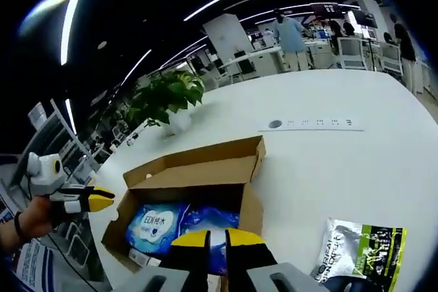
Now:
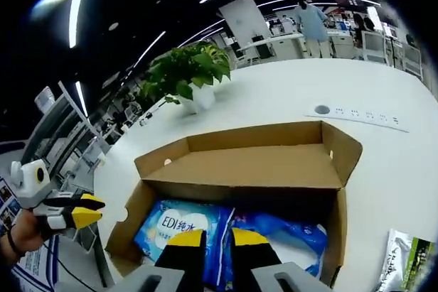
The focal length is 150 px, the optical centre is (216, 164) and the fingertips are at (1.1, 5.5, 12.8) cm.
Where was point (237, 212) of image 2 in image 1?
[193, 207]
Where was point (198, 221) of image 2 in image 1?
[167, 216]
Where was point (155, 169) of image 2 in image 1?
[139, 181]
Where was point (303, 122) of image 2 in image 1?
[247, 139]
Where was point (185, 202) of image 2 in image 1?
[160, 204]
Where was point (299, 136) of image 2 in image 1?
[241, 150]
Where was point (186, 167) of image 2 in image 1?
[161, 177]
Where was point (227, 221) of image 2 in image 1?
[183, 213]
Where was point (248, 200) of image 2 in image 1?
[196, 197]
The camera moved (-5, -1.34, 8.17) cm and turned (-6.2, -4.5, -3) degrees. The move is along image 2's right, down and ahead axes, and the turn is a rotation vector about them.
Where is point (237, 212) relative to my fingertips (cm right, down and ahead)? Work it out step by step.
In image 1: (193, 207)
Lens distortion: too large to triangulate
Depth by eye ≈ 16.8 cm
Right of the camera ≈ 2.4 cm
Down from the camera ≈ 5.7 cm
From the fingertips = (right, down, depth) - fingertips = (2.4, 5.7, 16.8) - (1.1, 5.5, 12.8) = (1.3, 0.2, 4.0) cm
Is that point where the fingertips would close? no
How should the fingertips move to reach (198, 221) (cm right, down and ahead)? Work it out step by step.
In image 1: (167, 216)
Lens distortion: too large to triangulate
Depth by eye ≈ 19.1 cm
Right of the camera ≈ -2.5 cm
Down from the camera ≈ 7.7 cm
From the fingertips = (right, down, depth) - fingertips = (-2.5, 7.7, 19.1) - (1.1, 5.5, 12.8) = (-3.6, 2.2, 6.3) cm
Is that point where the fingertips would close? no
